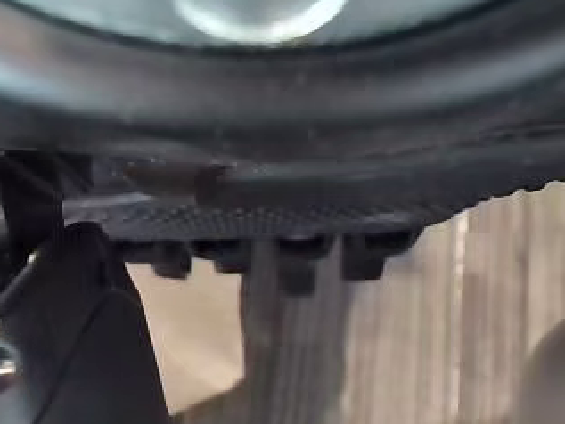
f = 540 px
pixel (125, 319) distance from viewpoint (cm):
6.7
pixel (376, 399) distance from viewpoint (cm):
60.8
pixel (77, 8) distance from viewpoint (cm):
4.6
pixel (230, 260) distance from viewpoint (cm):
9.9
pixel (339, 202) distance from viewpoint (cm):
7.3
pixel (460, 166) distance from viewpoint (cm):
6.8
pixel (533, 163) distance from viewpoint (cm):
6.9
